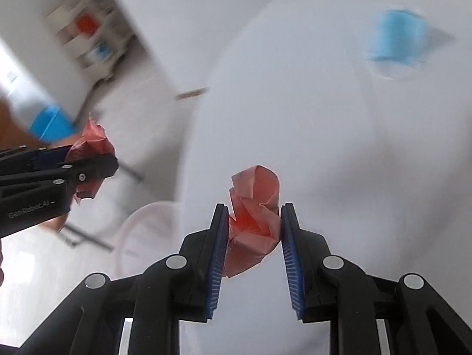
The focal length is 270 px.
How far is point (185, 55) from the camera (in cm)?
135.2
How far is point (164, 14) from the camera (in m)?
1.134
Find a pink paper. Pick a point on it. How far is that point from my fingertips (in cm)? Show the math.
Where the fingertips would meet: at (255, 218), depth ≈ 12.9 cm
Pink paper: at (255, 221), depth ≈ 12.9 cm
Forward = object depth − fingertip depth = 12.9 − 12.9 = 0.0 cm
Right of the fingertips ≈ 0.0 cm
Down from the fingertips ≈ 0.1 cm
Total distance = √(forward² + right² + down²) = √(0.0² + 0.0² + 0.1²) = 0.1 cm
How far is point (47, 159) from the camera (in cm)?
17.2
